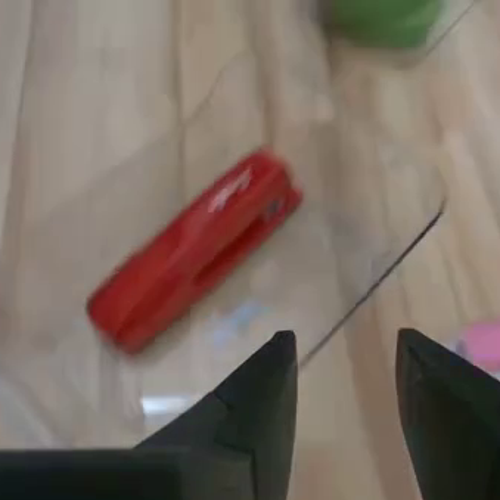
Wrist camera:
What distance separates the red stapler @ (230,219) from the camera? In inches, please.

12.5 inches.

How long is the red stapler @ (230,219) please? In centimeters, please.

16.2 centimeters.

